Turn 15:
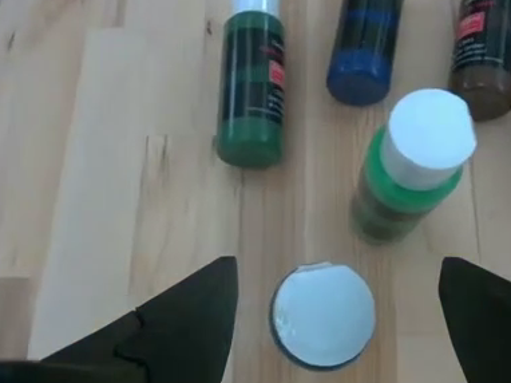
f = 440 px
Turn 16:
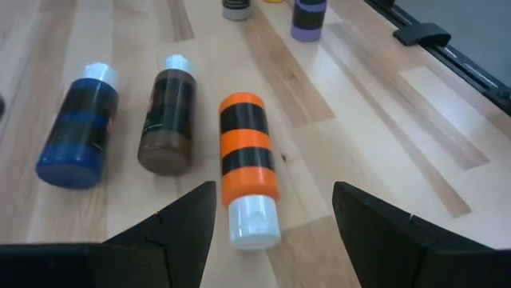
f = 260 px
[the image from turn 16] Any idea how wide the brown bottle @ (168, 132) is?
Somewhere near 1.1 inches.
